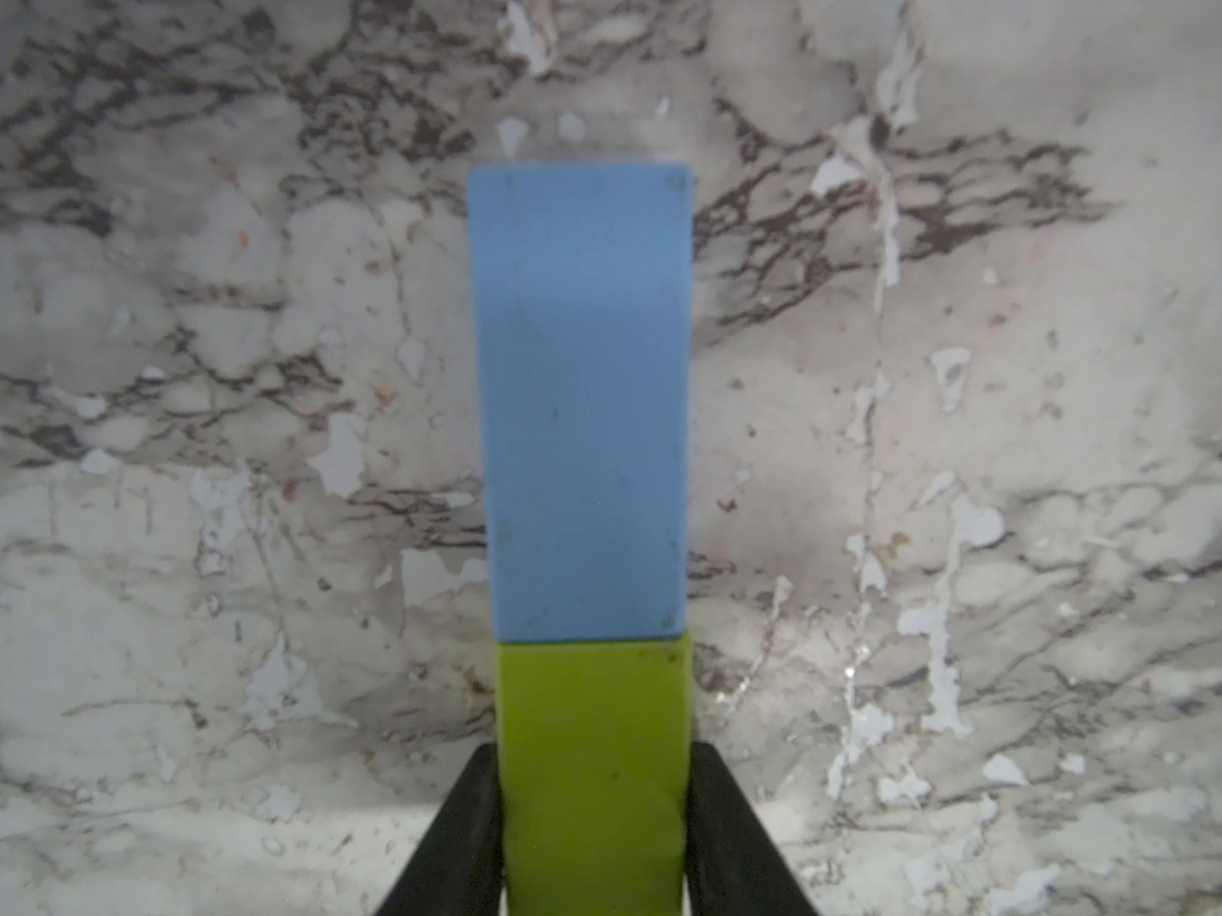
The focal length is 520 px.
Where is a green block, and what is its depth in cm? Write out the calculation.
Position in the image: (594, 760)
Edges: (499, 779), (688, 779)
Size in pixels = 688 - 499 = 189 px
Actual size ≈ 2.9 cm
Depth = focal length * actual size / size in pixels = 520 * 2.9 / 189 = 8.0 cm
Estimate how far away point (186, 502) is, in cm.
8.8
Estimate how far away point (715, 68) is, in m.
0.078
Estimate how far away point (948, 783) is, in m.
0.104
